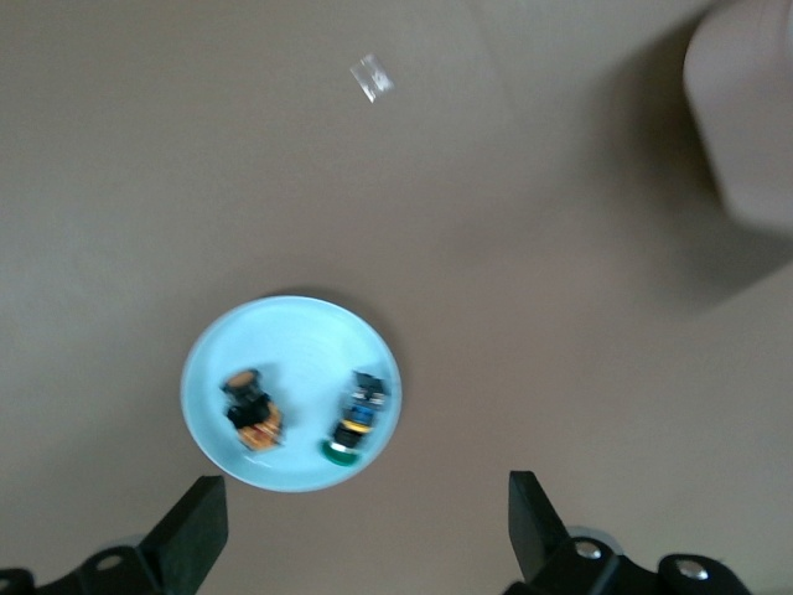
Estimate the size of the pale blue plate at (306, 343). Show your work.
Physical span ~ 18.7 cm
Edge pixels: (181, 394), (400, 394)
Span in the image = 400 - 181 = 219 px
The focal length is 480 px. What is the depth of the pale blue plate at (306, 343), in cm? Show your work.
Distance = focal length * physical span / span in the image = 480 * 18.7 / 219 = 41.0 cm
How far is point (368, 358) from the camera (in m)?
0.432
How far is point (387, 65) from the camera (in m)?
0.379
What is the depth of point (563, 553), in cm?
10.5
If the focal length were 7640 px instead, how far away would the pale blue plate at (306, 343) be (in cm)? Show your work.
Distance = focal length * physical span / span in the image = 7640 * 18.7 / 219 = 652.4 cm
